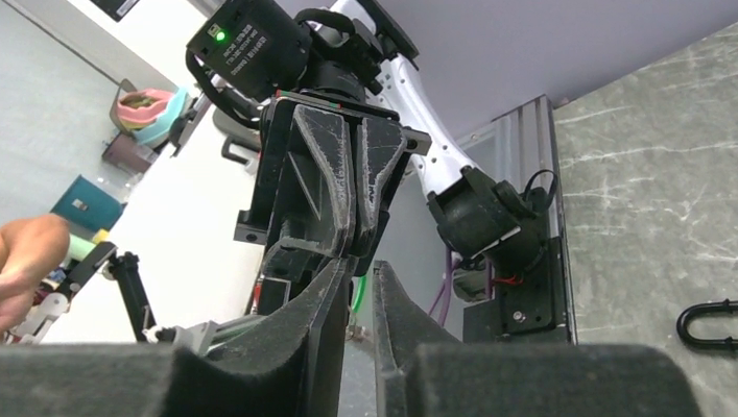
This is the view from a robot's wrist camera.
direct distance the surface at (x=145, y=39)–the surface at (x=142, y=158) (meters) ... 0.76
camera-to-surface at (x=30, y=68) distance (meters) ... 2.58
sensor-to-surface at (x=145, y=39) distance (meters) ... 2.86
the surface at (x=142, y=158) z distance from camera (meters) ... 2.84
